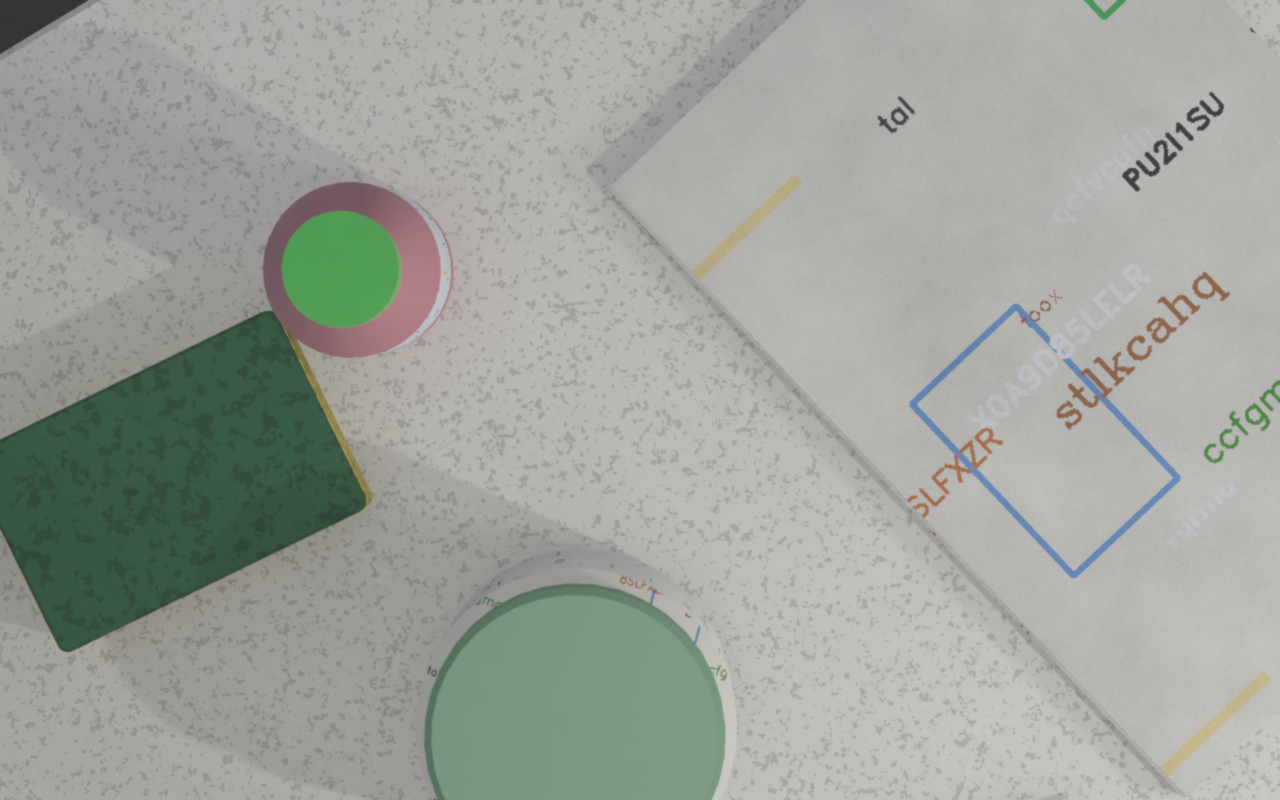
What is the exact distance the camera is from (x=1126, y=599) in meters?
1.013

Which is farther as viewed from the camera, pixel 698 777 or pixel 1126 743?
pixel 1126 743

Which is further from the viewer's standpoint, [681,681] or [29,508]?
[29,508]

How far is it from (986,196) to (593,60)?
0.118 m

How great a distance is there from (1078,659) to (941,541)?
0.051 metres

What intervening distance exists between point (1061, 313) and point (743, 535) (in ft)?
0.362

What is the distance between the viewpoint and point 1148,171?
3.311ft

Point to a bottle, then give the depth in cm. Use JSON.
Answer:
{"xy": [357, 270], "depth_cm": 91.6}

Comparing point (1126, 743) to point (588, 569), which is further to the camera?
point (1126, 743)

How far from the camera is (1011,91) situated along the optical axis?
100.9 centimetres

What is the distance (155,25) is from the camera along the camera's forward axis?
1.018 m

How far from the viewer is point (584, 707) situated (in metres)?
0.928

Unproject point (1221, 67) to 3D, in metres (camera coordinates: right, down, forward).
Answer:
(0.164, -0.094, 1.008)

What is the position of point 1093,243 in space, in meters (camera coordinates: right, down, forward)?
(0.128, -0.044, 1.010)

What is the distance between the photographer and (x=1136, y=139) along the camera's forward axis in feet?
3.310

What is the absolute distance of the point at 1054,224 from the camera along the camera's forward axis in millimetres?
1010

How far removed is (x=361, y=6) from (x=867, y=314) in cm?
16.9

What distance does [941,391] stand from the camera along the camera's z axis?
39.81 inches
